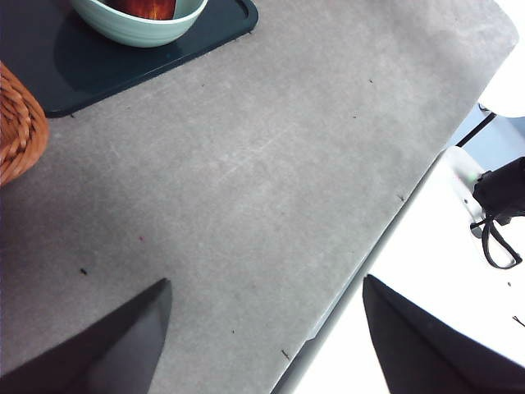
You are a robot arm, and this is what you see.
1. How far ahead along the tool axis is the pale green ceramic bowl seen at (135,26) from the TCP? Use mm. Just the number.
208
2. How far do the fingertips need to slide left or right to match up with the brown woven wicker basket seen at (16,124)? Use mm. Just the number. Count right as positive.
-143
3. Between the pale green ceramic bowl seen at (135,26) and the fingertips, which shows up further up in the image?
the pale green ceramic bowl seen at (135,26)
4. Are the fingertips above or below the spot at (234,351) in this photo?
above
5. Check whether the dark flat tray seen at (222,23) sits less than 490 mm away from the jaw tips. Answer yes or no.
yes
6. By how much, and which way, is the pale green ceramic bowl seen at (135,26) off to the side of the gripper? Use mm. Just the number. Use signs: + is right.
-102
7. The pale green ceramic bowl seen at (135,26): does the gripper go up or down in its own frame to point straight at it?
up
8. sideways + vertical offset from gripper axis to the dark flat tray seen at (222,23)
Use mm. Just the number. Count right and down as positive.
(-49, -105)
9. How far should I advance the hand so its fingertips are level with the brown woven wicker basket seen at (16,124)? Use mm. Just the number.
108
